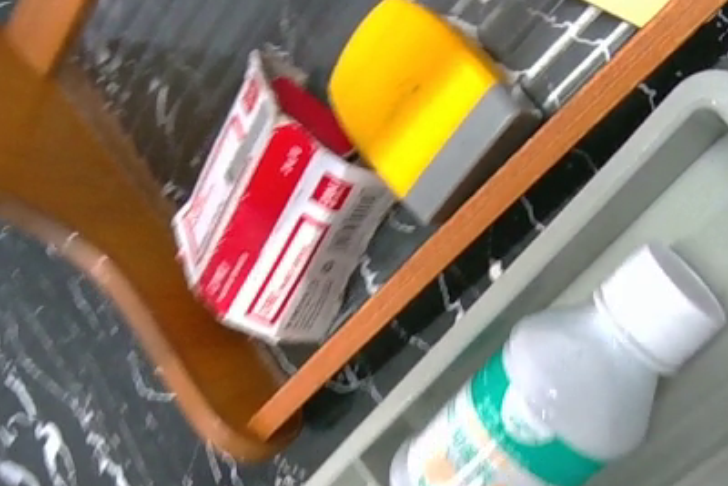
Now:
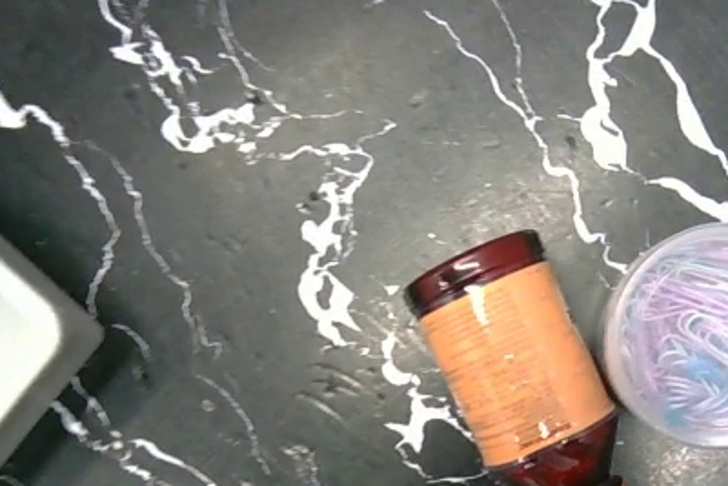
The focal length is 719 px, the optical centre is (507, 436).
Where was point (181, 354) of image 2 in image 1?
out of view
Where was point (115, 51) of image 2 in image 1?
out of view
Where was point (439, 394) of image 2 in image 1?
out of view
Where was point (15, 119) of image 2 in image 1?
out of view
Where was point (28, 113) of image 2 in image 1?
out of view
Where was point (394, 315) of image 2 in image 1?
out of view
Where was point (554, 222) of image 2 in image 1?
out of view
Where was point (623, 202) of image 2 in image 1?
out of view
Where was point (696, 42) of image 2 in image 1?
out of view
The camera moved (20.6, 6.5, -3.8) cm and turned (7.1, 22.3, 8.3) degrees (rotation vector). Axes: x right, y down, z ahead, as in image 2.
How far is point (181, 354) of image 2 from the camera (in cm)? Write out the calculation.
In image 1: out of view, so can't triangulate
Depth by eye ≈ 24.8 cm
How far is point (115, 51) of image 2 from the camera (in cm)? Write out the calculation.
In image 1: out of view, so can't triangulate
Depth by eye ≈ 23.4 cm
